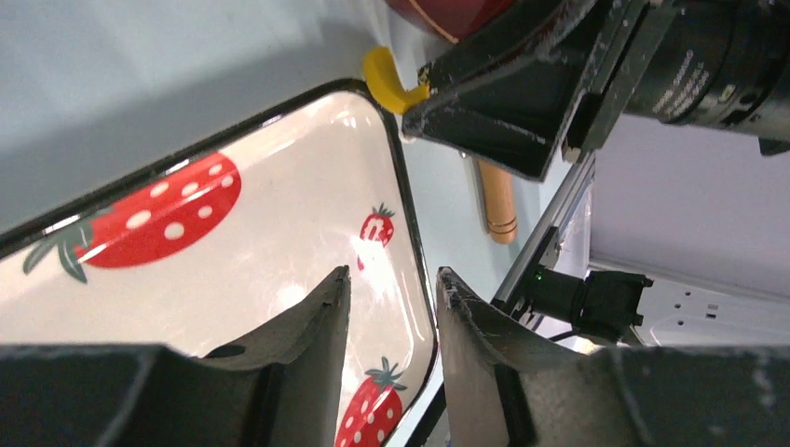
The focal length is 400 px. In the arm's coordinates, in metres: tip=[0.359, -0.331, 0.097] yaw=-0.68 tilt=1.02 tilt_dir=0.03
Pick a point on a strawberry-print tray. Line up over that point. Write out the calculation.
Strawberry-print tray: at (182, 255)
Where the gripper would land: (262, 233)
Error right in the picture ≈ -0.039 m
Error up in the picture ≈ -0.001 m
Picture right, in the arm's axes = (cos(yaw), sin(yaw)) = (cos(-0.68), sin(-0.68)) = (0.778, -0.629)
Picture up, in the arm's axes = (-sin(yaw), cos(yaw)) = (0.629, 0.778)
Move = error right · picture right + error up · picture up = -0.039 · (0.778, -0.629) + (-0.001) · (0.629, 0.778) = (-0.031, 0.024) m
Target = tip + move = (0.359, -0.331) + (-0.031, 0.024) = (0.328, -0.307) m
Distance to move = √((-0.031)² + 0.024²) = 0.039 m
Lined up already (within 0.02 m)? 0.039 ≥ 0.02, so no
